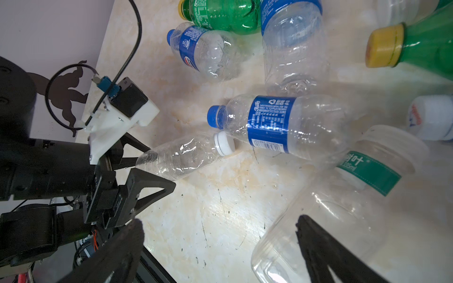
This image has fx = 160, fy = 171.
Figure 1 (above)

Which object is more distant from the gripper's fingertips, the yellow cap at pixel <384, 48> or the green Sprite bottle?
the green Sprite bottle
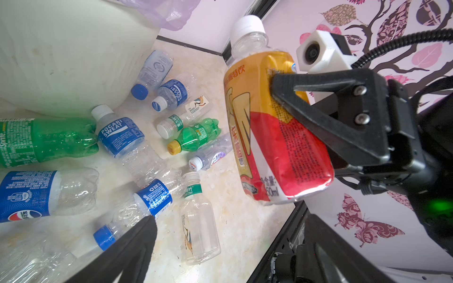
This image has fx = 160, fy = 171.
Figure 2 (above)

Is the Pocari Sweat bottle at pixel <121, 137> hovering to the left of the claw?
yes
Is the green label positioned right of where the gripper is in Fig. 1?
yes
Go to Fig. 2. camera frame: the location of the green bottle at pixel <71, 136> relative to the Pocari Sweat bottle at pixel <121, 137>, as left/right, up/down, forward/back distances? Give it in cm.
5.1 cm to the left, 0.2 cm up and 3.8 cm back
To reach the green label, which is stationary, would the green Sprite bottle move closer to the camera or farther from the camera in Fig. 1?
closer
